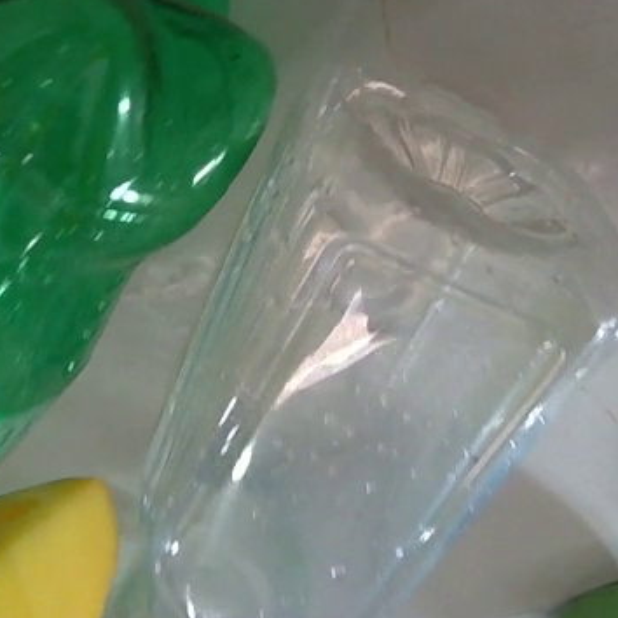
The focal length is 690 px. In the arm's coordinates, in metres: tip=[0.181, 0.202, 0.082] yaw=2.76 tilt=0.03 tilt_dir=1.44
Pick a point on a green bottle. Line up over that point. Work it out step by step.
Green bottle: at (53, 95)
Spot straight below the gripper: (399, 277)
Gap right in the picture ≈ -0.046 m
Gap up in the picture ≈ 0.051 m
Picture right, in the arm's axes = (cos(yaw), sin(yaw)) = (cos(2.76), sin(2.76)) = (-0.928, 0.372)
Picture up, in the arm's axes = (-sin(yaw), cos(yaw)) = (-0.372, -0.928)
Move = gap right × picture right + gap up × picture up = -0.046 × (-0.928, 0.372) + 0.051 × (-0.372, -0.928) = (0.024, -0.064) m
Target = tip + move = (0.181, 0.202) + (0.024, -0.064) = (0.205, 0.138) m
Length of the move = √(0.024² + (-0.064)²) = 0.068 m
Lined up to begin with (within 0.02 m)? 0.068 ≥ 0.02, so no
